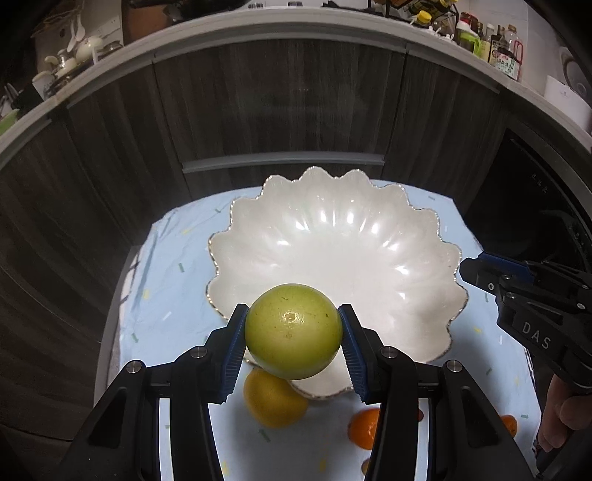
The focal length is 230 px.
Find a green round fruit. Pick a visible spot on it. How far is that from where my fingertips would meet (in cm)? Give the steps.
Where the fingertips would meet: pixel (293, 311), depth ≈ 13.1 cm
Green round fruit: pixel (292, 326), depth ≈ 8.8 cm
Ahead = object depth − fingertip depth = 8.8 − 13.1 = -4.3 cm
Right of the fingertips ≈ 0.0 cm
Down from the fingertips ≈ -0.5 cm
Distance = √(ahead² + right² + down²) = √((-4.3)² + 0.0² + (-0.5)²) = 4.3 cm
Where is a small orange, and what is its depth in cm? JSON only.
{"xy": [362, 424], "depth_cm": 15.3}
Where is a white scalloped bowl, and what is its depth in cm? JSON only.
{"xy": [352, 239], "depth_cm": 31.0}
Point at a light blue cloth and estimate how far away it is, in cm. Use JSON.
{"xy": [169, 316], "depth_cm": 24.1}
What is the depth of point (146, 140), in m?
0.471
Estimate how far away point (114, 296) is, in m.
0.678
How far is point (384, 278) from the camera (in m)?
0.274
